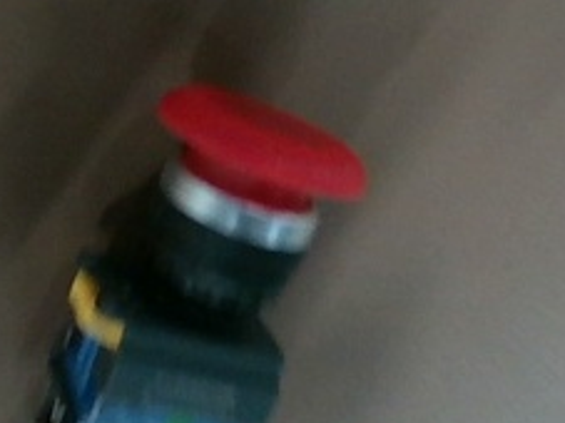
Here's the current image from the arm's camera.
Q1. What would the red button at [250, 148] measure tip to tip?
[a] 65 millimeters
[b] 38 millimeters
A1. b

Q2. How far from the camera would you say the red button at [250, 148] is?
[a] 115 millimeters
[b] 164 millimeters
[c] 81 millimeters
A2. b

